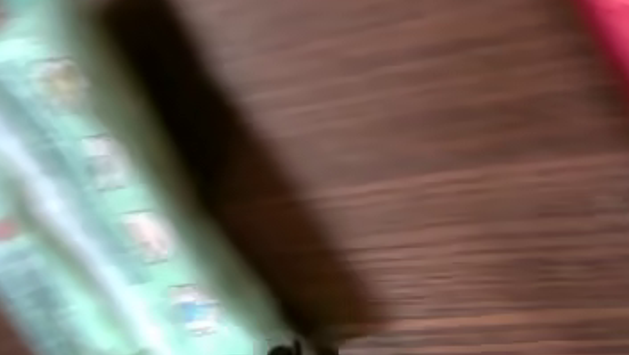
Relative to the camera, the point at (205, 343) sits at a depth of 143 mm.
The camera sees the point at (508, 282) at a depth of 130 mm.
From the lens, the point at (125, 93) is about 132 mm away.
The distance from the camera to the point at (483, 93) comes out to 120 mm.
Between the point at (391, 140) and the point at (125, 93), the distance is 62 mm.
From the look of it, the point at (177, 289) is 139 mm from the camera.
